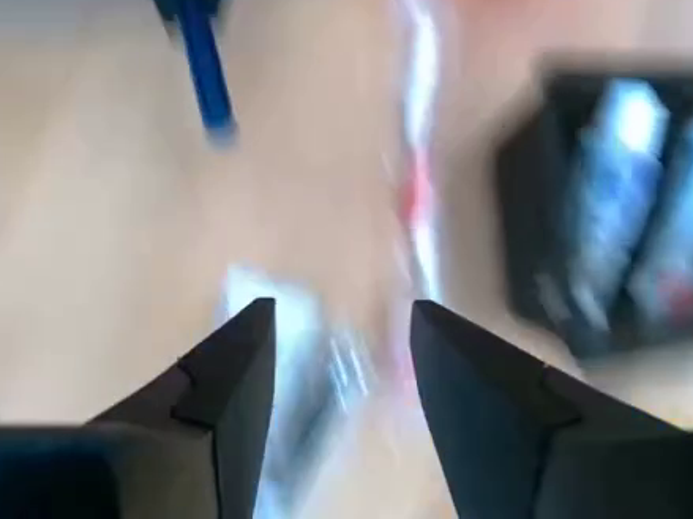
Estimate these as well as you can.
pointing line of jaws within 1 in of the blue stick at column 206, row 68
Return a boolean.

false

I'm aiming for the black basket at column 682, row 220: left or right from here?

right

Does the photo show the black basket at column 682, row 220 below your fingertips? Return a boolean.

false

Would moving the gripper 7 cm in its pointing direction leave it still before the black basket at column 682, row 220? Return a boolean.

true

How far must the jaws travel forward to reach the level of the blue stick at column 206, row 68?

approx. 70 mm

